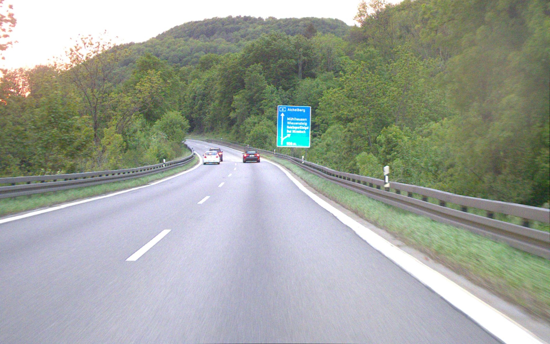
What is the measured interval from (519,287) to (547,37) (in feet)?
69.5

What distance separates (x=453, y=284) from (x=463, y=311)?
2.05 m

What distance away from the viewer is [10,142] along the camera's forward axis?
44817 mm

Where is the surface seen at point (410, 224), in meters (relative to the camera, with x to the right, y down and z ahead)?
(2.64, 1.06, 18.84)

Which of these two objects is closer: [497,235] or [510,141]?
[497,235]

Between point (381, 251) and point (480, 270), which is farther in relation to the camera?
point (381, 251)

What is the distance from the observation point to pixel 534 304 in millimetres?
9838

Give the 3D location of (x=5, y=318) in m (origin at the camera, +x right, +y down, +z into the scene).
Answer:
(-2.45, 1.37, 8.98)

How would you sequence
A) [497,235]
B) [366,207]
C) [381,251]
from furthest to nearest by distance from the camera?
1. [366,207]
2. [381,251]
3. [497,235]

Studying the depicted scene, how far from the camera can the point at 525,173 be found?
3161cm

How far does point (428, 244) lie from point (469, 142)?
29.0 m

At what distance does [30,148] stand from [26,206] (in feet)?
66.4

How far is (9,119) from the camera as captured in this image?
45.9m

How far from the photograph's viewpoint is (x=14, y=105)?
45862 mm

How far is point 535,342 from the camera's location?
321 inches

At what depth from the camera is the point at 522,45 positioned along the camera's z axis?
34523 millimetres

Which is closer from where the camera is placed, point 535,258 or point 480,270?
point 535,258

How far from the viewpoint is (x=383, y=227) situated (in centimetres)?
2095

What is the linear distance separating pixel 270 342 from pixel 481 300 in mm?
3305

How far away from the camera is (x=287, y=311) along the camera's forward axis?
31.4 feet

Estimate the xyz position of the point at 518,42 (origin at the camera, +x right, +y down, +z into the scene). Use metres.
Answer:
(8.51, -4.35, 34.13)

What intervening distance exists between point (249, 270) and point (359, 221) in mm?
10044

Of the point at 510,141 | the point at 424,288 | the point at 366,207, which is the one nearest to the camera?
the point at 424,288
